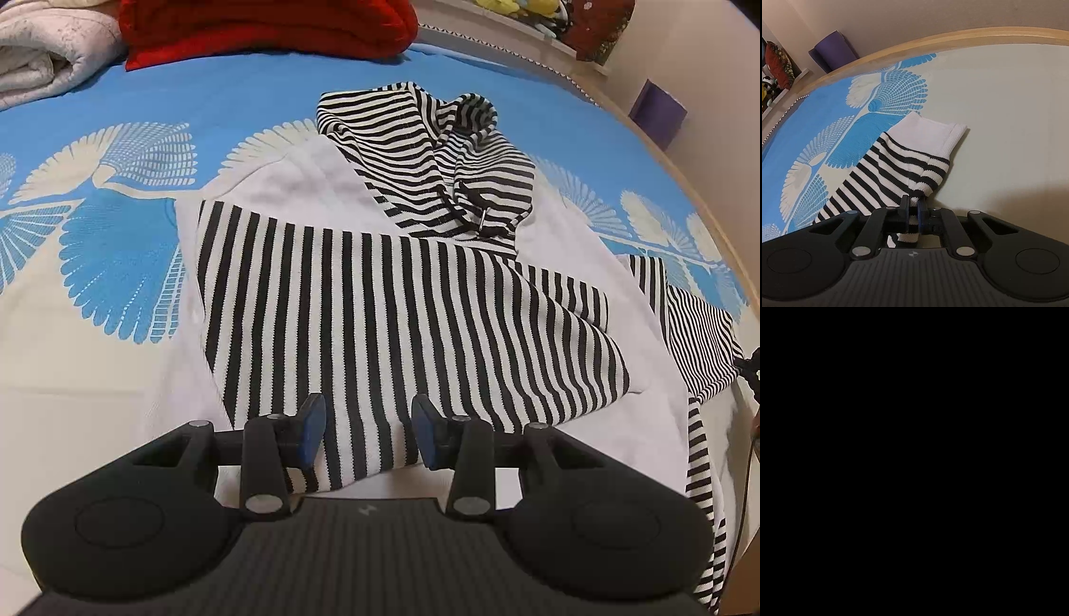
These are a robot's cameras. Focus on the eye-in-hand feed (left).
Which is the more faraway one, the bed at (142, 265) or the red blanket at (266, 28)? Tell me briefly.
The red blanket lies farther out.
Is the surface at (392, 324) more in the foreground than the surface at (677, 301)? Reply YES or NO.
YES.
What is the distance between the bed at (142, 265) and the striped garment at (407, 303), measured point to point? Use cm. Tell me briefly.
Best guess: 22.1 cm.
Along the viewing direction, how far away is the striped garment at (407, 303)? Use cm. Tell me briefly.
Around 26.5 cm.
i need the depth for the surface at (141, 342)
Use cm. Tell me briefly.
Looks like 21.7 cm.
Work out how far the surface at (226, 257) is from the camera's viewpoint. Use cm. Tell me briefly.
Its depth is about 24.3 cm.
